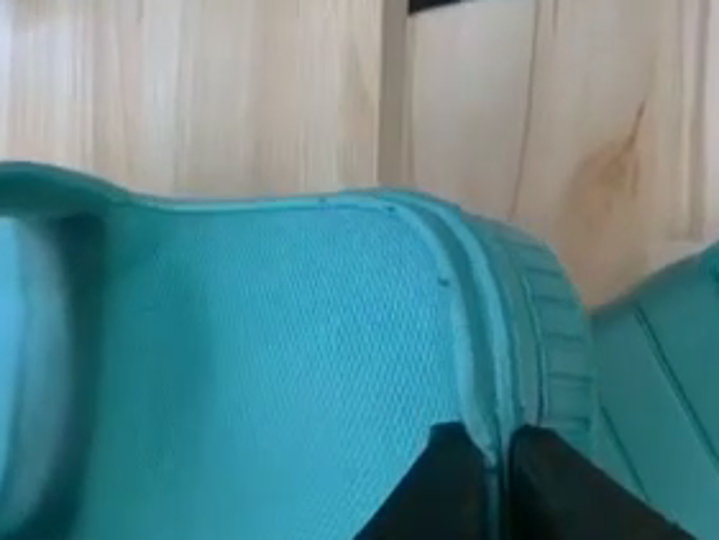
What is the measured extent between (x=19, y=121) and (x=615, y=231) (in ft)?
0.738

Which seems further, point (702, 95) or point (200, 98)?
point (702, 95)

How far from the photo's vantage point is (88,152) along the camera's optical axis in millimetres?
283

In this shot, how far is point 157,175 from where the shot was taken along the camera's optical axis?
0.260 m

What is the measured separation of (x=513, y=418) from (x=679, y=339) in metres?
0.158

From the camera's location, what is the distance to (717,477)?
23.4cm

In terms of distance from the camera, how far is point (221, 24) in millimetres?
247

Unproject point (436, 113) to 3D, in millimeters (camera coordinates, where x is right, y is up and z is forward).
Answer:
(35, 70, 377)

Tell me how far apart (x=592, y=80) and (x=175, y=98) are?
167mm

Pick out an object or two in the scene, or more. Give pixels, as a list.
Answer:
- teal slide [216,390]

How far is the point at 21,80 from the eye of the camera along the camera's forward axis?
312 mm

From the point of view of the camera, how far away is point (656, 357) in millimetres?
245

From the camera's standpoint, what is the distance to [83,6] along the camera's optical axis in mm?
291

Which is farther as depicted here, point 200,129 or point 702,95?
point 702,95

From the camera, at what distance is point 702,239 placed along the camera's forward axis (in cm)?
29.7

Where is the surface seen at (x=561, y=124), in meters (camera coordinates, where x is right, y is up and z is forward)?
(0.083, 0.059, 0.338)

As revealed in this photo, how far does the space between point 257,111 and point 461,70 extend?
160 mm
